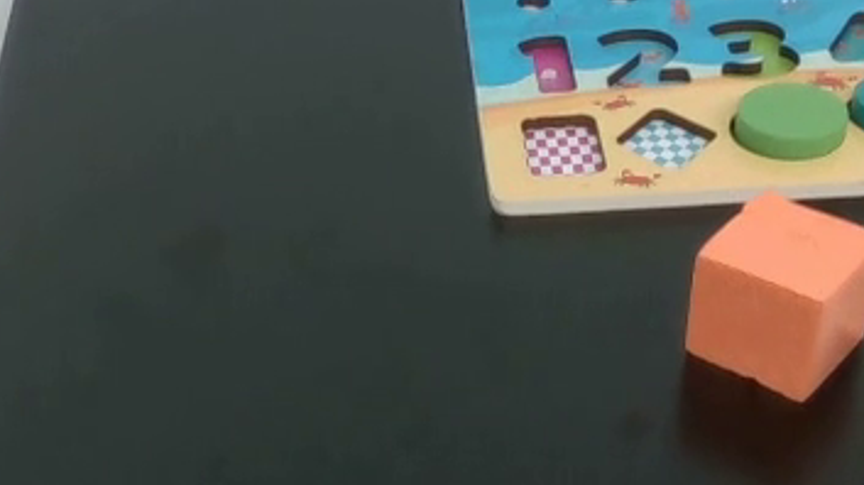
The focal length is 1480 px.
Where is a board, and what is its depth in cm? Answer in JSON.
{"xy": [620, 45], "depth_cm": 53.1}
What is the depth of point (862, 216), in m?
0.45
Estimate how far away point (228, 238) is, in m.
0.47
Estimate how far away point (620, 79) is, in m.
0.51
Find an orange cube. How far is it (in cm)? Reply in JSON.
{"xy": [789, 273], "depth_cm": 38.2}
